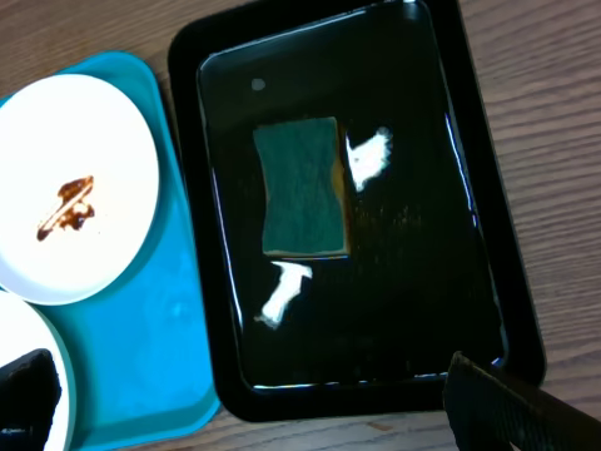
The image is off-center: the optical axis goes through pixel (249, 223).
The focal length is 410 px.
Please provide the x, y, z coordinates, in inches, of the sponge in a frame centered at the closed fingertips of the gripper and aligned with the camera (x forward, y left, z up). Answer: (6.9, -1.4, 2.3)
